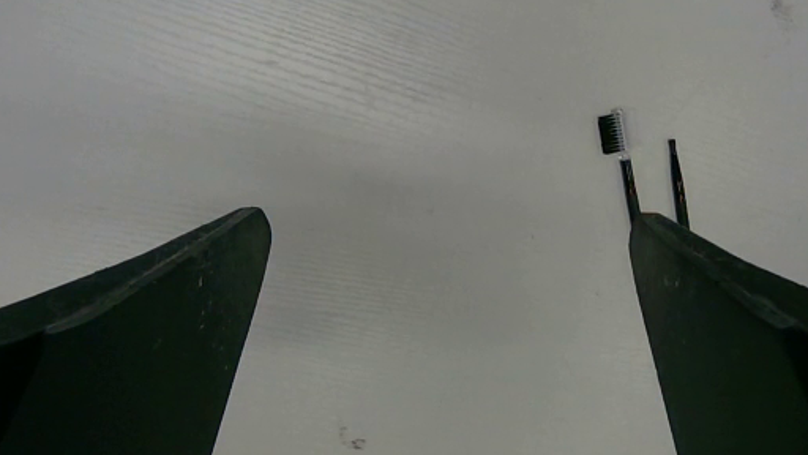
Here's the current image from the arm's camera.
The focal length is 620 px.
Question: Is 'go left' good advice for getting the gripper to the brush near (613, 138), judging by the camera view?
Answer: No.

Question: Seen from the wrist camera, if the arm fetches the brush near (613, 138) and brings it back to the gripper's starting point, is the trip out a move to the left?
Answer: No.

